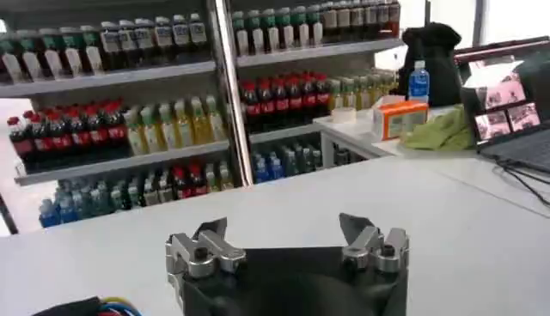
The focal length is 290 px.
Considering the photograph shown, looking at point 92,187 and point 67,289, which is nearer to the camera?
point 67,289

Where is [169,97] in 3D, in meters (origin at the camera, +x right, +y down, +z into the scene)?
(-0.597, -0.360, 1.558)

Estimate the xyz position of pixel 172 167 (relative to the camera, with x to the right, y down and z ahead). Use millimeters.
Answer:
(-550, 25, 1473)

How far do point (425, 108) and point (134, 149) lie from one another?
3.834ft

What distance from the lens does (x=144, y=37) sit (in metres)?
1.204

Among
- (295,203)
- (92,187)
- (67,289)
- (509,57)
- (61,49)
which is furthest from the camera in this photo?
(92,187)

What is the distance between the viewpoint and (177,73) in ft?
4.010

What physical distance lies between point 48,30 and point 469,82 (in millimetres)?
1493

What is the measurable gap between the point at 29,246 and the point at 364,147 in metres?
0.818

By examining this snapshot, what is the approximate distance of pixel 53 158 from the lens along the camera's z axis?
4.015 feet

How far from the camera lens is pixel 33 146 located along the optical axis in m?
1.182

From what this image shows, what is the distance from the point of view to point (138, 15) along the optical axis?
4.617 feet

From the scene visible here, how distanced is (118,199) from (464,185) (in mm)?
1342

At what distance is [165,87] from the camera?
1.541 m

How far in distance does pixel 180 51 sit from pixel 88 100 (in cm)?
59.8

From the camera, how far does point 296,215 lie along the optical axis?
19.40 inches

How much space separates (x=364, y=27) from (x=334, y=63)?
1.102ft

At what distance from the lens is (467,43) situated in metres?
2.265

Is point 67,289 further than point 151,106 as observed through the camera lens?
No

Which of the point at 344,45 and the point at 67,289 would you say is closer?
the point at 67,289

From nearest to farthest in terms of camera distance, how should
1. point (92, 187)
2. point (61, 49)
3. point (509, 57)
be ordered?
point (509, 57) < point (61, 49) < point (92, 187)

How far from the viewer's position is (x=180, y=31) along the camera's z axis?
1231mm

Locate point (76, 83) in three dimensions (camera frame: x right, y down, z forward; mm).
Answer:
(-825, -323, 1147)
